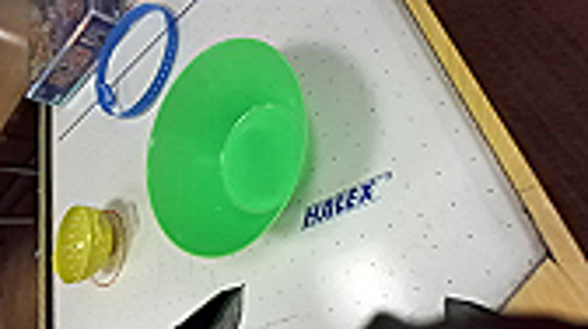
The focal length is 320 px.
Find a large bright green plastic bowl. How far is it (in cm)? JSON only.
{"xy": [229, 141], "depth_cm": 36.9}
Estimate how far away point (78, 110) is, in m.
0.62
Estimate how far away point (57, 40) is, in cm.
58.9
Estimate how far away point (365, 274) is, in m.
0.26
